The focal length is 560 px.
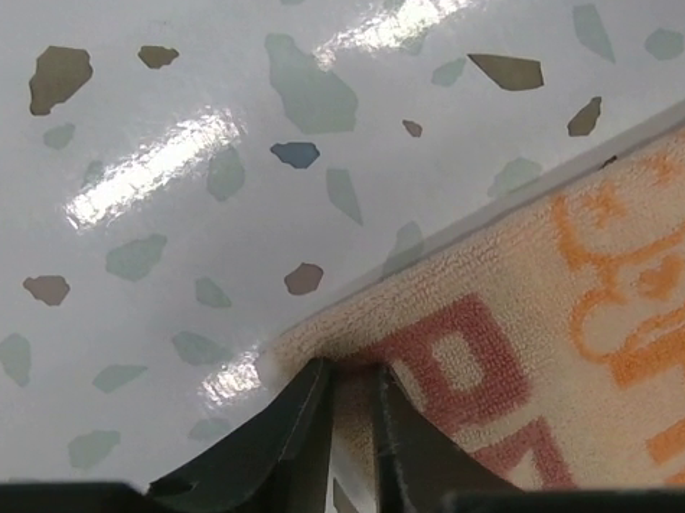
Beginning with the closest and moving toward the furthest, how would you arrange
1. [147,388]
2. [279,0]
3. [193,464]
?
[193,464]
[279,0]
[147,388]

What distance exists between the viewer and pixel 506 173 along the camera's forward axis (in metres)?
0.137

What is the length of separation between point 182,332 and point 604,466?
0.122 meters

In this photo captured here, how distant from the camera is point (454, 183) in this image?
0.139m

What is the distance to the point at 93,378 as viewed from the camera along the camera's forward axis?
15.5cm

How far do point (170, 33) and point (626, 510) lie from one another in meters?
0.132

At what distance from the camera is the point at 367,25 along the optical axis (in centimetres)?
13.0

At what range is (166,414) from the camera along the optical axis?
0.157 m

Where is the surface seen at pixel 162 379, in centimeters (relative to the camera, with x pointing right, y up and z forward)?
(-4.9, -3.4, 15.4)

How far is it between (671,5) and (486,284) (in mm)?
78

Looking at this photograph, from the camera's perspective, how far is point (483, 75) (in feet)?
0.432

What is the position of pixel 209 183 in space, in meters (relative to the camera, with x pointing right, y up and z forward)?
(-0.032, 0.018, 0.140)

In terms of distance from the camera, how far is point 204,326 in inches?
5.91

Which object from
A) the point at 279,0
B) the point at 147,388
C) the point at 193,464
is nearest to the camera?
the point at 193,464

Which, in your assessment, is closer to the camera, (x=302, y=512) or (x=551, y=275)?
(x=302, y=512)

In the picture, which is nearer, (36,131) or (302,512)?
(302,512)

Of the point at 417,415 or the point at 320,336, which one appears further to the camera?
the point at 320,336

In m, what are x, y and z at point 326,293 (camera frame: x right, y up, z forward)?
(-0.004, -0.010, 0.147)

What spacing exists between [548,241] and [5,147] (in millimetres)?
134

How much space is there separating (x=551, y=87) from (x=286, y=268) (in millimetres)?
79

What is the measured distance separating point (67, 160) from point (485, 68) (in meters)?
0.102

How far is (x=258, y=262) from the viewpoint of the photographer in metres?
0.145

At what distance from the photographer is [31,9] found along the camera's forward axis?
0.431 ft
